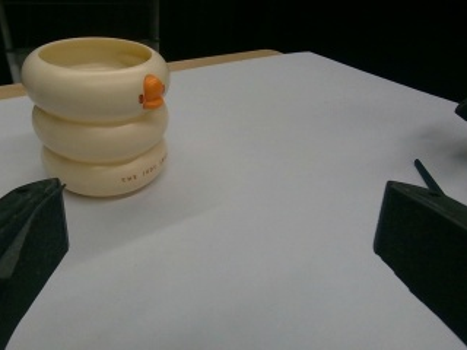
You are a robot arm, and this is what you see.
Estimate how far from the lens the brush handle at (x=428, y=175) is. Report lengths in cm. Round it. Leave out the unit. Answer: 31
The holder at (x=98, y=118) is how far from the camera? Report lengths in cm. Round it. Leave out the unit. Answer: 21
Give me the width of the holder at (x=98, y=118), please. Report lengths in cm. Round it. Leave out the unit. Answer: 10
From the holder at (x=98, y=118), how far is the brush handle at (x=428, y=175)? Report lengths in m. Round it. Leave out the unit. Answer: 0.31
